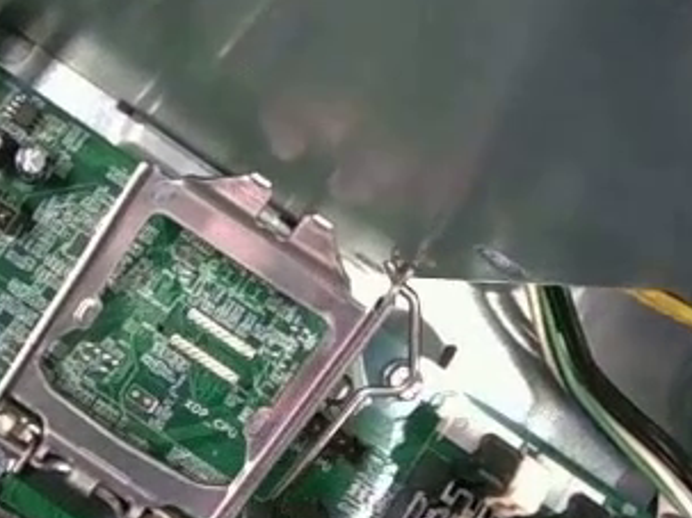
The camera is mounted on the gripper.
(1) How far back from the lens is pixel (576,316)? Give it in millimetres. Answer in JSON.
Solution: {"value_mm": 184}
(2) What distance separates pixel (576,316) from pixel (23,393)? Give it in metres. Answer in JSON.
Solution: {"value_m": 0.106}
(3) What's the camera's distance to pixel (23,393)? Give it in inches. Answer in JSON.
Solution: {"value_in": 6.3}
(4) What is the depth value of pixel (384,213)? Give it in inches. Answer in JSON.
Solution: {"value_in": 5.2}
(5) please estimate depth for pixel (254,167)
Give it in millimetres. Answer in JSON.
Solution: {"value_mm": 160}
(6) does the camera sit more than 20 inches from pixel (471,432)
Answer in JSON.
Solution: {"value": false}
